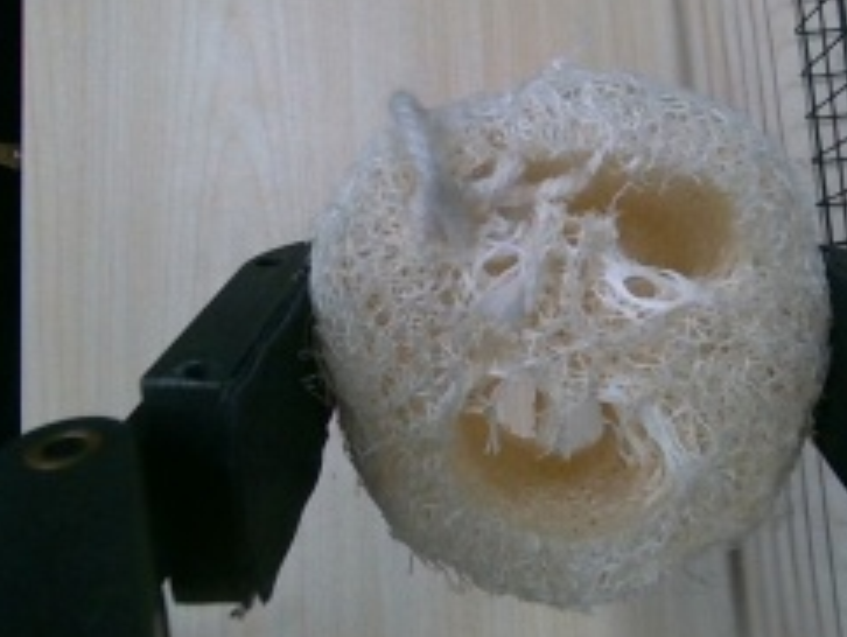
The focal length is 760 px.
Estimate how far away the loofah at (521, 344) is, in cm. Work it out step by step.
Real size: about 5.4 cm
Edge pixels: (330, 378), (823, 292)
Size in the image = sqrt((823 - 330)^2 + (378 - 292)^2) = 500 px
Depth = focal length * real size / size in the image = 760 * 5.4 / 500 = 8.2 cm
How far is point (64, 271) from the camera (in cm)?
23.4
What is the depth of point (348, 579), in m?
0.219
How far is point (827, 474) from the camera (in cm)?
21.7
